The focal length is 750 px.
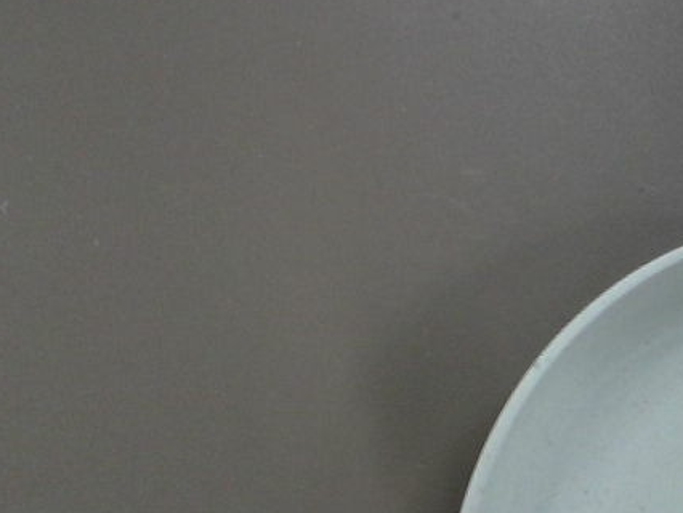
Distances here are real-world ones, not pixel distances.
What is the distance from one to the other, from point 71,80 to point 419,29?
0.321 feet

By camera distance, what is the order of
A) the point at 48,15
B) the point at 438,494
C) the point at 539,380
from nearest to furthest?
the point at 539,380, the point at 438,494, the point at 48,15

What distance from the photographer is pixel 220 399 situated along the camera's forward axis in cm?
19.2

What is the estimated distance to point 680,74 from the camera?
0.722ft

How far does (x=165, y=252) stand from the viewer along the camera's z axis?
0.200 m

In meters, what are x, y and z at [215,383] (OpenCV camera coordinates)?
(-0.032, 0.033, 0.193)

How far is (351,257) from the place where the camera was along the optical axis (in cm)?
20.2

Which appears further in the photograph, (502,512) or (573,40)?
(573,40)

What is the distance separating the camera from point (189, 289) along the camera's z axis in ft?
0.649

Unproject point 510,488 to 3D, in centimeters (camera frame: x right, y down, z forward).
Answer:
(4.0, 5.5, 17.3)

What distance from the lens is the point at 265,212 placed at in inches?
8.01

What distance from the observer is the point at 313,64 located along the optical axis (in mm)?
213

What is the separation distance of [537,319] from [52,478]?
0.130 metres

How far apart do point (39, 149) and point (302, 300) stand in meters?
0.080

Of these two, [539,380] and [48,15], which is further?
[48,15]

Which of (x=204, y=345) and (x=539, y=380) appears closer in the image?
(x=539, y=380)

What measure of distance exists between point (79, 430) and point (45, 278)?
40 millimetres

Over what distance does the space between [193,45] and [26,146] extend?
0.052 m

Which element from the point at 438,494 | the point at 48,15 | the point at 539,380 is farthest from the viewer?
the point at 48,15

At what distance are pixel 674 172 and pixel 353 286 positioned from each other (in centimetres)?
10.1

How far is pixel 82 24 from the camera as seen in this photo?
212 mm

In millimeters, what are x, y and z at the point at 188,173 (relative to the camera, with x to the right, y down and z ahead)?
(-41, -22, 204)

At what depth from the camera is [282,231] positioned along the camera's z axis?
7.97 inches
